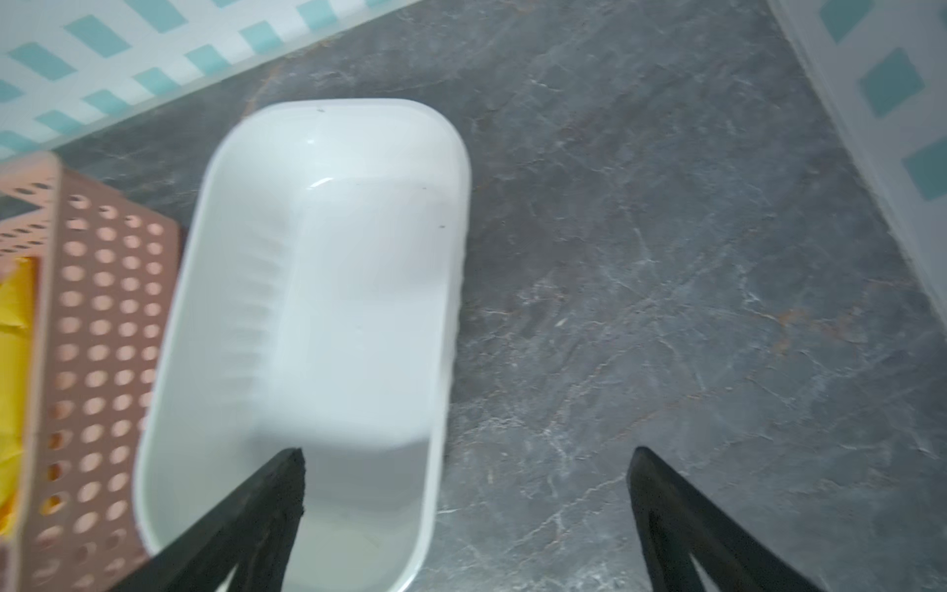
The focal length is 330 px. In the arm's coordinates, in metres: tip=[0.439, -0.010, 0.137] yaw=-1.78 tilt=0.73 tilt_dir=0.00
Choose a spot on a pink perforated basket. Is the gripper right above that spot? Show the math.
Pink perforated basket: at (103, 245)
Spot straight below the gripper: (496, 416)
Gap right in the image ≈ -0.253 m
Gap up in the image ≈ 0.104 m
Image right, in the arm's axes = (cos(yaw), sin(yaw)) = (cos(-1.78), sin(-1.78)) = (-0.208, -0.978)
Image up, in the arm's axes = (-sin(yaw), cos(yaw)) = (0.978, -0.208)
Move = gap right × image right + gap up × image up = -0.253 × (-0.208, -0.978) + 0.104 × (0.978, -0.208) = (0.154, 0.226) m
Goal = tip + move = (0.439, -0.010) + (0.154, 0.226) = (0.593, 0.216) m
Length of the move = √(0.154² + 0.226²) = 0.273 m
Lined up (within 0.02 m)? 0.273 ≥ 0.02, so no
